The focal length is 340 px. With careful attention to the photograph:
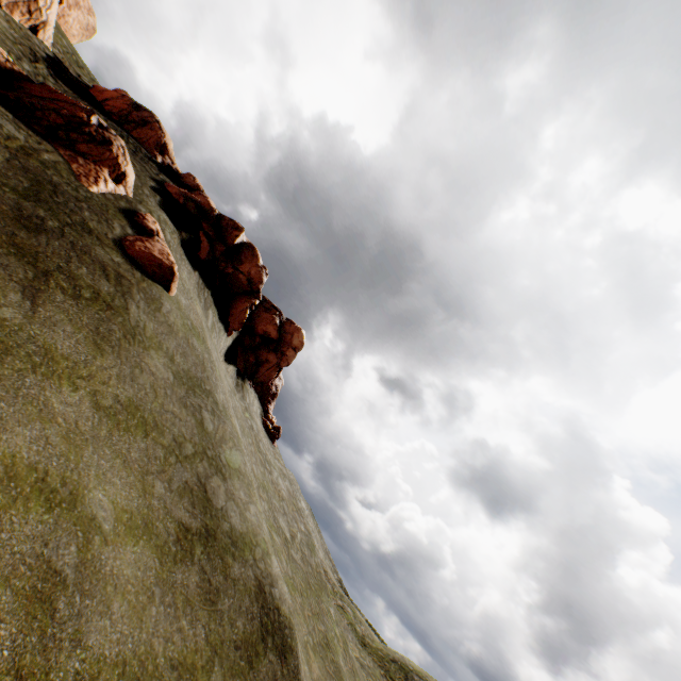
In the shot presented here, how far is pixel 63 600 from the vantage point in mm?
6566

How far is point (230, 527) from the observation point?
13.6m

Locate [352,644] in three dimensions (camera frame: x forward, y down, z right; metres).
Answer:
(32.91, 29.36, 1.18)

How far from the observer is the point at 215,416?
54.6ft

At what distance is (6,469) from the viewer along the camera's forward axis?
6.51 metres

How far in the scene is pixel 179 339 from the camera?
1570 centimetres

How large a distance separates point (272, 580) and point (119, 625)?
8.05 metres

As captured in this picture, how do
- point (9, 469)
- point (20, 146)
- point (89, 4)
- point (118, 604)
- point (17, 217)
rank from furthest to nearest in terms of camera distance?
point (89, 4), point (20, 146), point (17, 217), point (118, 604), point (9, 469)

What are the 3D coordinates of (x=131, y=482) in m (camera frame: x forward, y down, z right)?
(9.98, 4.16, -6.13)

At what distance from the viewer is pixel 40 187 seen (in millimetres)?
12227

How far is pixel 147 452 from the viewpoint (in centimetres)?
1122

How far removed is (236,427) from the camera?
65.2ft

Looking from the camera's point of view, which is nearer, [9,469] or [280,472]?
[9,469]

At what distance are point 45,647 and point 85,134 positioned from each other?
1960cm

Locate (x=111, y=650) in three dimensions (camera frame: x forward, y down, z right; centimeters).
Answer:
(715, 651, -481)

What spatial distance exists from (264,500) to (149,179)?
22.5 m

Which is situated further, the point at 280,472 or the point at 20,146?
the point at 280,472

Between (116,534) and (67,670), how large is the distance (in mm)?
2720

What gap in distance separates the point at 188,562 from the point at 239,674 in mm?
3677

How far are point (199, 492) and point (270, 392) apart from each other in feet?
80.8

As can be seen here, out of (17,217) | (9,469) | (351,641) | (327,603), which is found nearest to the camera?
(9,469)

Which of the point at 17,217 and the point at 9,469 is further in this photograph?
the point at 17,217

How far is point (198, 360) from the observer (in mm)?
17141
